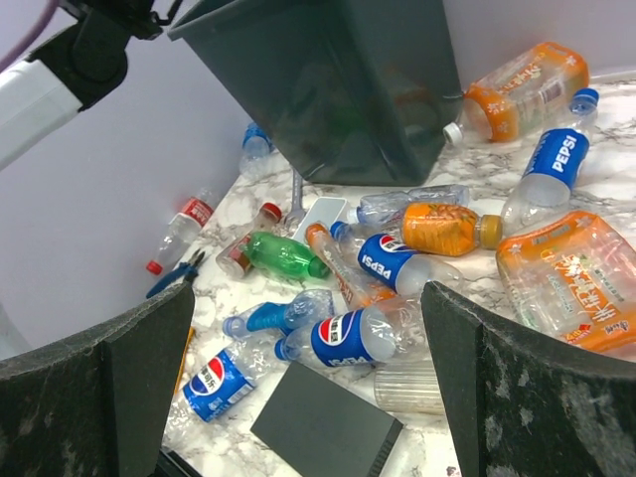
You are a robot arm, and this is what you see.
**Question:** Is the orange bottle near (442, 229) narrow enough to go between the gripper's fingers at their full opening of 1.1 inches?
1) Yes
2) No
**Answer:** 2

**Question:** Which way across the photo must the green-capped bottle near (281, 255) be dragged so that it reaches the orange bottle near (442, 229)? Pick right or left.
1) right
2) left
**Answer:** 1

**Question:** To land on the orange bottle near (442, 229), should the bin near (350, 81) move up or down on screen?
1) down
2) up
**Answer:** 1

